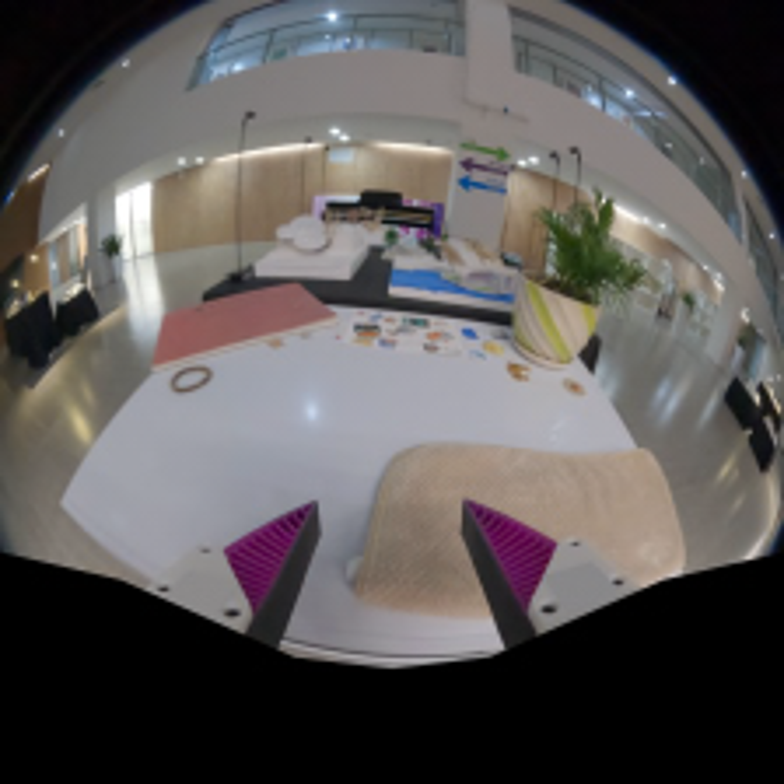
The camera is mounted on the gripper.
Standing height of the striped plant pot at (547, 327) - 13.2 centimetres.
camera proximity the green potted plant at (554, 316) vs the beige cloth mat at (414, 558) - The beige cloth mat.
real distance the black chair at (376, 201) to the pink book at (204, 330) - 358.4 centimetres.
